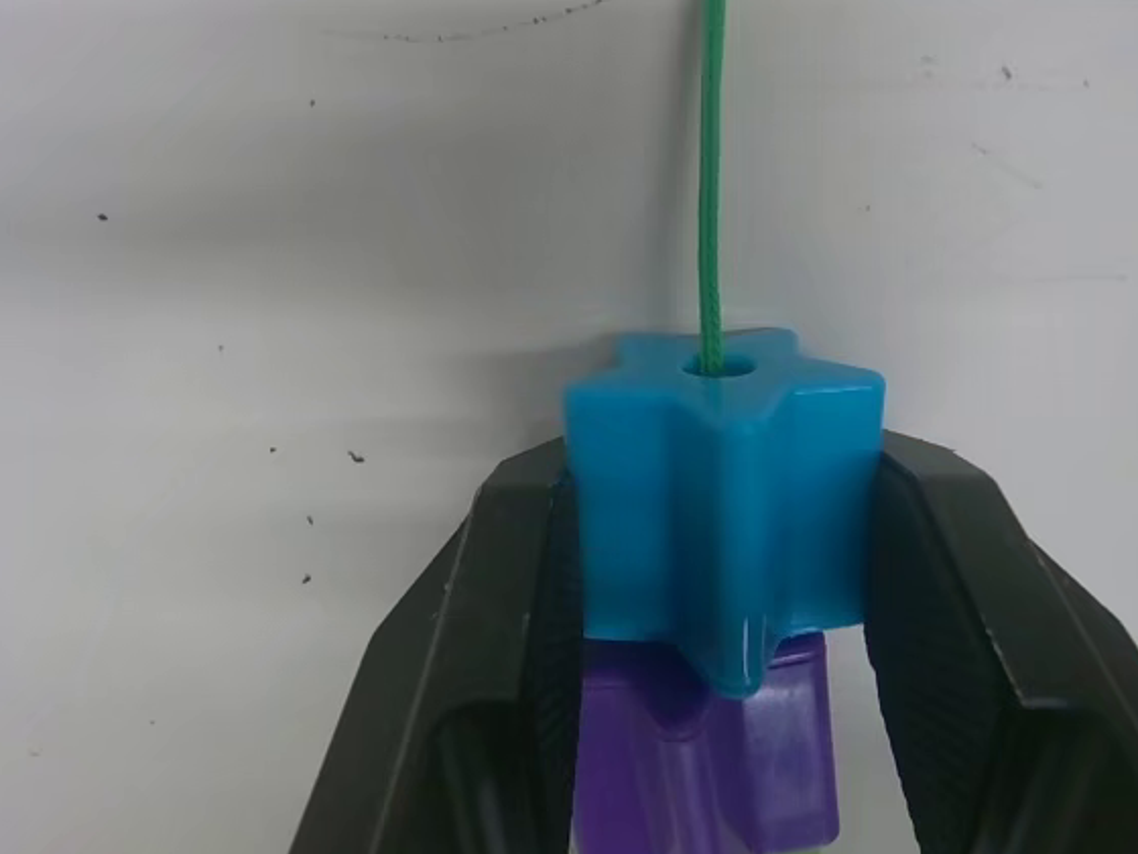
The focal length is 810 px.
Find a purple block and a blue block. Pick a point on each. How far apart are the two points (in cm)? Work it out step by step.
Purple block: pixel (696, 779), depth ~ 9.4 cm
Blue block: pixel (722, 486), depth ~ 7.5 cm
Difference across the image ~ 3.7 cm
Depth difference = 9.4 - 7.5 = 1.9 cm
Total distance = sqrt(difference across the image**2 + depth difference**2) = sqrt(3.7**2 + 1.9**2) = 4.2 cm
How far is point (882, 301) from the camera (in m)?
0.099
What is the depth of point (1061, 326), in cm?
10.1
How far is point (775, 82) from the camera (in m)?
0.092
